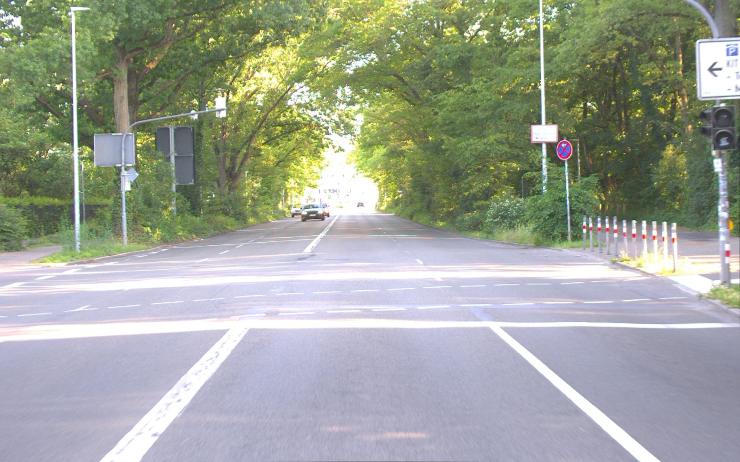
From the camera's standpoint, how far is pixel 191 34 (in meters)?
60.9

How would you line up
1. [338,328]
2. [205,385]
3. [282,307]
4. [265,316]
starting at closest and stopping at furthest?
1. [205,385]
2. [338,328]
3. [265,316]
4. [282,307]

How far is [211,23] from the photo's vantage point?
200 feet

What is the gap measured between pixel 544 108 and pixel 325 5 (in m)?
11.2

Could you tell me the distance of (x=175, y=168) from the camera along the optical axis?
207 feet

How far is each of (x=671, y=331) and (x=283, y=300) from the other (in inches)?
273

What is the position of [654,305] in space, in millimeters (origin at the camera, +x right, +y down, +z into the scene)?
(4243, 1166, 19521)

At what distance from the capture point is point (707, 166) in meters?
47.7

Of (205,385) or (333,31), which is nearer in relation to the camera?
(205,385)

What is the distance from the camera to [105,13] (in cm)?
4942

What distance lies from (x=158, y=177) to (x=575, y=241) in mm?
27083

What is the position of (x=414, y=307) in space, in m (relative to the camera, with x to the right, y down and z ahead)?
(0.68, 1.16, 19.11)

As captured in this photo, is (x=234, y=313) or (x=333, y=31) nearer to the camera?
(x=234, y=313)

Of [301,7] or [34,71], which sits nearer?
[34,71]

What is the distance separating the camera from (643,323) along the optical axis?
1706 cm

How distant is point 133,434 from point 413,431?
185cm

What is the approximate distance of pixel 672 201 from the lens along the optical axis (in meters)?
58.9

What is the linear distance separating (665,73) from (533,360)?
47.3m

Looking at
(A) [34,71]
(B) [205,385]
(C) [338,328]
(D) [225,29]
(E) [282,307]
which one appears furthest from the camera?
(D) [225,29]

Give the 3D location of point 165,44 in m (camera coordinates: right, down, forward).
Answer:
(-8.18, -7.32, 53.59)

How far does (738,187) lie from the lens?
42.9 metres

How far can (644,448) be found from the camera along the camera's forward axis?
824 cm

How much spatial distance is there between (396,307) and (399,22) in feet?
157
